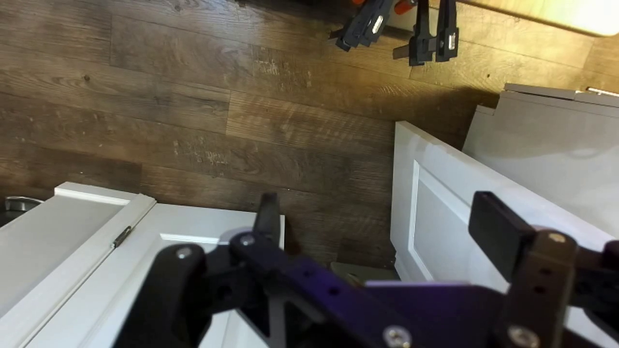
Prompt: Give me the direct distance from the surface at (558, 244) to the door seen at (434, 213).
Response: 32.4in

